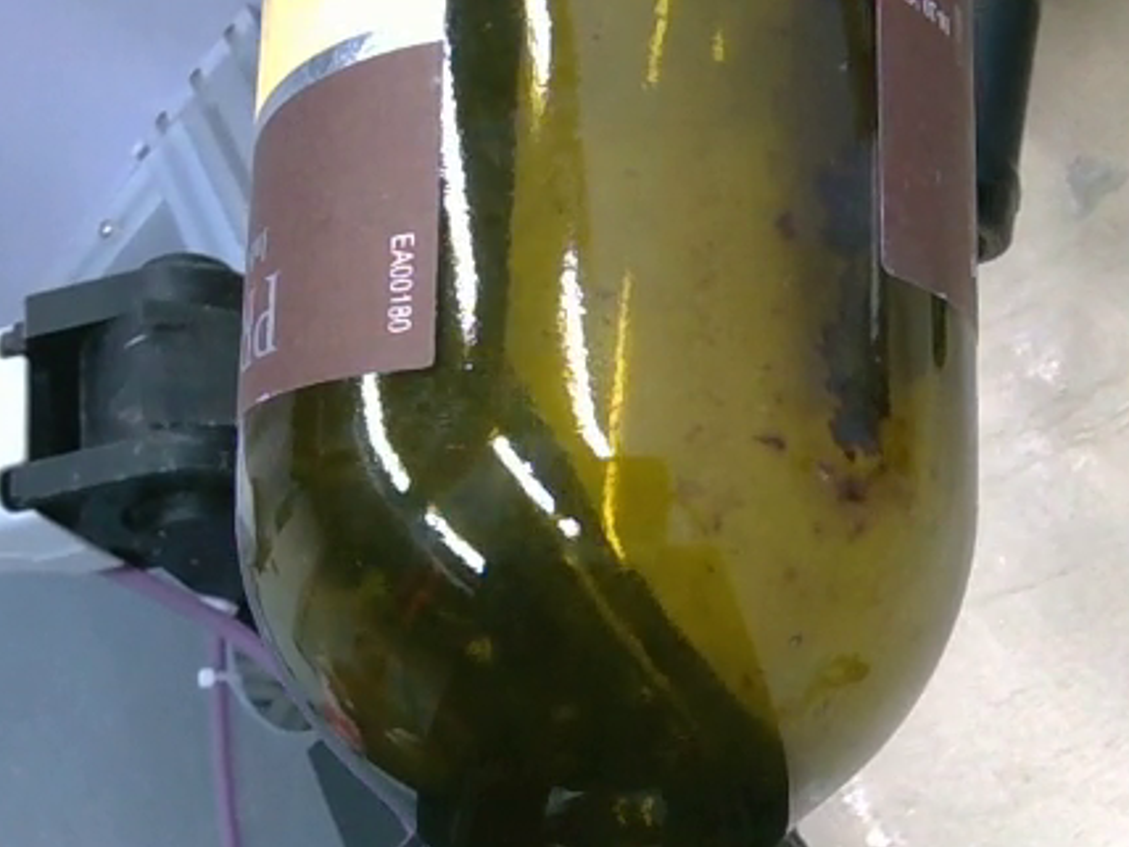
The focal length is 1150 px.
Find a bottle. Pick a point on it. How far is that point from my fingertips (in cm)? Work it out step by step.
Where the fingertips would meet: at (600, 822), depth ≈ 14.6 cm
Bottle: at (610, 320), depth ≈ 8.6 cm
Forward = object depth - fingertip depth = 8.6 - 14.6 = -6.0 cm
Right of the fingertips ≈ 0.2 cm
Down from the fingertips ≈ -5.2 cm
Total distance = sqrt(forward^2 + right^2 + down^2) = sqrt((-6.0)^2 + 0.2^2 + (-5.2)^2) = 7.9 cm
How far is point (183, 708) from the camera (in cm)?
49.1
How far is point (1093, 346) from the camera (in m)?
0.315
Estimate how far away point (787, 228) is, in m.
0.090
